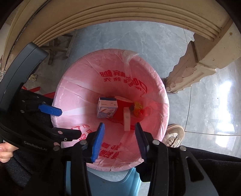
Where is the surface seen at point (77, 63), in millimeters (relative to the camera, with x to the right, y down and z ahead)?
(-97, -89, 187)

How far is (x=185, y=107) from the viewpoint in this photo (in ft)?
1.197

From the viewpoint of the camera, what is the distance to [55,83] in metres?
0.557

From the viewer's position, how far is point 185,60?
17.5cm

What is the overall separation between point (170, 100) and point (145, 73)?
295 mm

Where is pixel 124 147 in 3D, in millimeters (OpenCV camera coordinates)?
(14, 117, 215)

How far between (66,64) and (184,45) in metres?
0.799

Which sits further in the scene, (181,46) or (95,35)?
(95,35)

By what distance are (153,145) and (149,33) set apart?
613 mm

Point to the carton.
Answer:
(107, 110)

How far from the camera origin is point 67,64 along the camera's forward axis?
0.544 metres

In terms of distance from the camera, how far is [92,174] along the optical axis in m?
0.221

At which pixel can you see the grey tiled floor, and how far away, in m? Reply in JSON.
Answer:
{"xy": [135, 37], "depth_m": 0.453}

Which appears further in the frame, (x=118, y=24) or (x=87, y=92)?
(x=118, y=24)

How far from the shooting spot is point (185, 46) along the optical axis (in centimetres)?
38.1

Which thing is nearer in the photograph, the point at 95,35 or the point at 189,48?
the point at 189,48

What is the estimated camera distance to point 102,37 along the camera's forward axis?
1.652 feet

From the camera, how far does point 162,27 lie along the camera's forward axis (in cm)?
42.2

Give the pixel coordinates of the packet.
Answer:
(127, 118)

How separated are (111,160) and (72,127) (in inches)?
5.32
